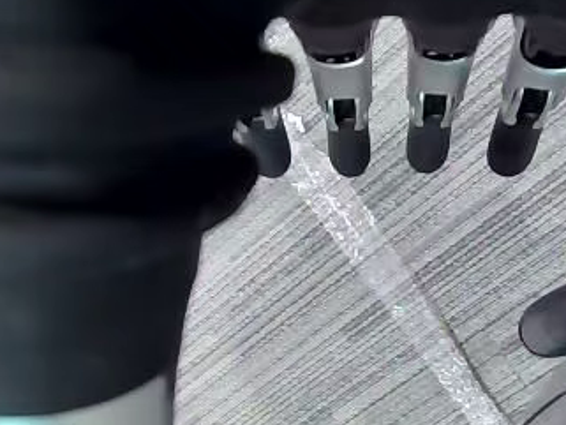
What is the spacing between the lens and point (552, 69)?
124 mm

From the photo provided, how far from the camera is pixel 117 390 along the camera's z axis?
64mm

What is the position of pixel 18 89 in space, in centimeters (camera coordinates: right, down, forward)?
(-2.2, -1.0, 4.9)

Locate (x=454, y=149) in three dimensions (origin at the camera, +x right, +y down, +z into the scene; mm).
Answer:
(187, -69, 577)

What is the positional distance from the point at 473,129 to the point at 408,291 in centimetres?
19.0

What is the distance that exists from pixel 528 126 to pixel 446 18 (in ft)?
0.255

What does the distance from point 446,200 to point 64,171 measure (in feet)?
1.837

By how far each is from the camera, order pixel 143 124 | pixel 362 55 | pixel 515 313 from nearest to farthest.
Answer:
pixel 143 124 < pixel 362 55 < pixel 515 313

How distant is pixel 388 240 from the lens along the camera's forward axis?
59.7 centimetres

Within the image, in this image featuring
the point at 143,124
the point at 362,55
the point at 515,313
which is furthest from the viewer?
the point at 515,313

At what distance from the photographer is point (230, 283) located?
2.196ft

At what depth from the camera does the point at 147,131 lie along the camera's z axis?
5.4 cm

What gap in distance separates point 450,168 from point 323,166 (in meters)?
0.146

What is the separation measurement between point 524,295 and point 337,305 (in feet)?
0.681

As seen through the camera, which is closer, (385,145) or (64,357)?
(64,357)

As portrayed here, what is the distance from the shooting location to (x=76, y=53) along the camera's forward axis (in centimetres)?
4.9

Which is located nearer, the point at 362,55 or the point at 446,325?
the point at 362,55

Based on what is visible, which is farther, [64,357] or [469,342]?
[469,342]

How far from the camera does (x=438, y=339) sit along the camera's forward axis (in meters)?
0.567

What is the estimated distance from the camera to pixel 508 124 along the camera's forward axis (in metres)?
0.155

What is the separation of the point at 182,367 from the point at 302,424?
17.4 centimetres

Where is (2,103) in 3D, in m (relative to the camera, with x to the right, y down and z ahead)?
(-0.023, -0.009, 0.049)

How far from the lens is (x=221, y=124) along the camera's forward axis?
60 mm
